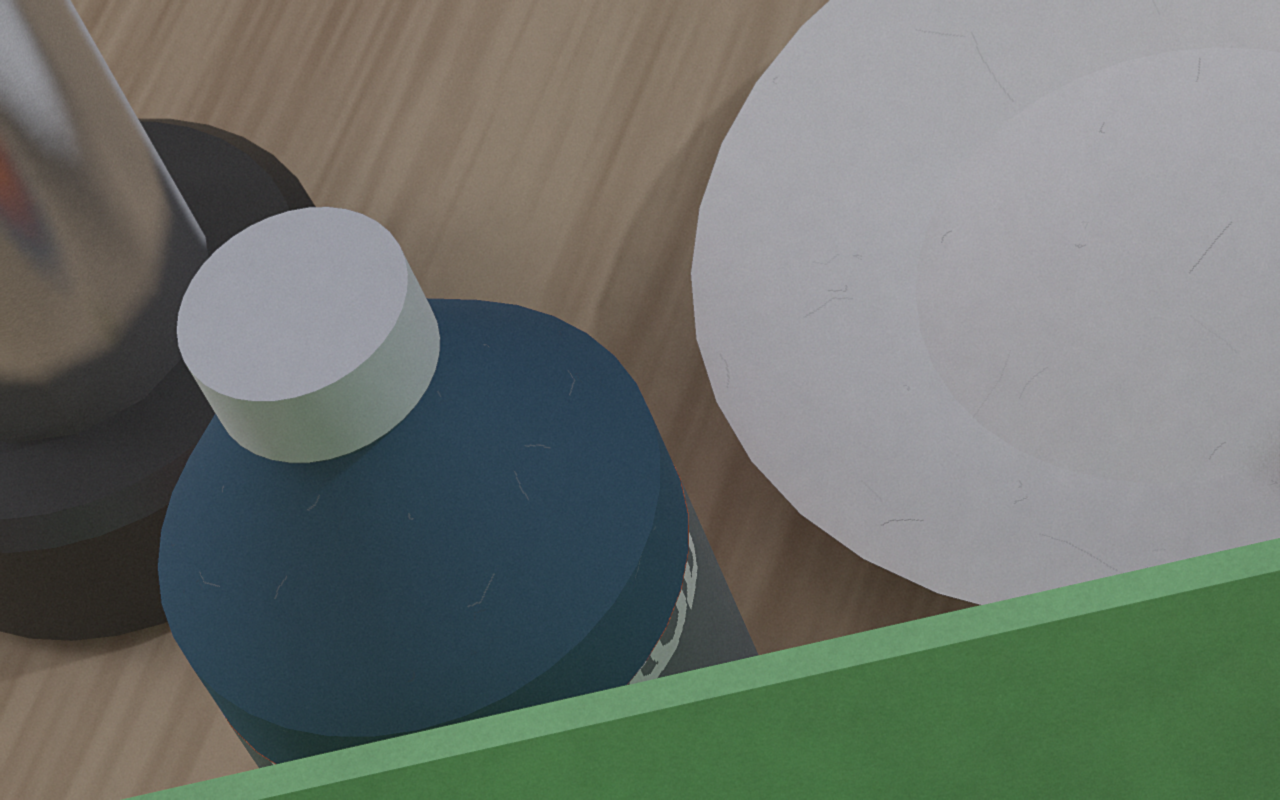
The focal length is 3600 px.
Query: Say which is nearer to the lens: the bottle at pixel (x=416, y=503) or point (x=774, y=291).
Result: bottle at pixel (x=416, y=503)
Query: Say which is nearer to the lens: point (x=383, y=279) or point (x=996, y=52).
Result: point (x=383, y=279)
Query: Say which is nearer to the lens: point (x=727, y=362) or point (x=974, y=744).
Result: point (x=974, y=744)
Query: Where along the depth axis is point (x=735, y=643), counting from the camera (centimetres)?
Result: 50.2
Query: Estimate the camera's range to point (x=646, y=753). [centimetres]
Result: 43.7
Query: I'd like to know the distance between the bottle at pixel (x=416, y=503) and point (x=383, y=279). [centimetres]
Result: 2.9
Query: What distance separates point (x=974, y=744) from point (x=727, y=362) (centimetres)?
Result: 15.9
